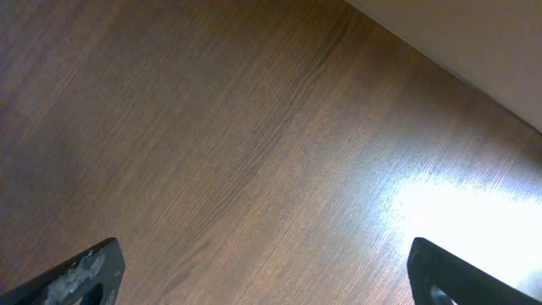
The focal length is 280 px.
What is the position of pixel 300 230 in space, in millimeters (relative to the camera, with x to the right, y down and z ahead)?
(42, 104, 363)

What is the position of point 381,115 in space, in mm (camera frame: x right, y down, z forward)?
(153, -49, 372)

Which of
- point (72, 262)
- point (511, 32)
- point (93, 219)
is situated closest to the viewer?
point (72, 262)

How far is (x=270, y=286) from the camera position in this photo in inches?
14.13

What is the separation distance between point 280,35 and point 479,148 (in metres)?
0.315

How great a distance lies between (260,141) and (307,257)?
0.166 m

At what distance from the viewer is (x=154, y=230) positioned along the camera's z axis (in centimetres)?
35.6

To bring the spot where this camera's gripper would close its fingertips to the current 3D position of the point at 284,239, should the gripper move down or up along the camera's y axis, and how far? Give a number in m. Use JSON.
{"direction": "down", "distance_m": 0.081}

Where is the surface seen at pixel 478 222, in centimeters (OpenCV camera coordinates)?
(28.7, 9.7, 37.2)

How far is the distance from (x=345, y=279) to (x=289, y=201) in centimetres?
12.7

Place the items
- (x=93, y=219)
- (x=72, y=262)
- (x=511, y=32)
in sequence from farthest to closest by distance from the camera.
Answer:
1. (x=93, y=219)
2. (x=511, y=32)
3. (x=72, y=262)

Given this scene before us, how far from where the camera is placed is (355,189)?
36.7 cm

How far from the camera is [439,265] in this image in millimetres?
78

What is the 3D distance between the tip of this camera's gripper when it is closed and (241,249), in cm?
28.3

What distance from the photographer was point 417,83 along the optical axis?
0.376 meters

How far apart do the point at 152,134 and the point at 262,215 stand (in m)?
0.181

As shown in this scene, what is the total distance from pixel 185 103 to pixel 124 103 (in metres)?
0.080

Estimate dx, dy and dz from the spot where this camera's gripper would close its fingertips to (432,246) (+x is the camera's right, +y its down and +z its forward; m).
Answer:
(0.050, -0.006, -0.011)

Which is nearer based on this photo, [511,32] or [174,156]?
[511,32]

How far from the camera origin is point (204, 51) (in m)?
0.366

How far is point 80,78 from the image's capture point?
0.359 metres

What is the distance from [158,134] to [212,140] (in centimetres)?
7.0

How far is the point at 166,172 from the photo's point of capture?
1.178 ft

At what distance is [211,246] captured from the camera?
1.175 ft

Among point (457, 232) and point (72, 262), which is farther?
point (457, 232)

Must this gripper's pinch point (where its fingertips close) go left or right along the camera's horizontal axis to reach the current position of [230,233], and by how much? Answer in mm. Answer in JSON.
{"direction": "left", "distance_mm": 49}

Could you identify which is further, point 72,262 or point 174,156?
point 174,156
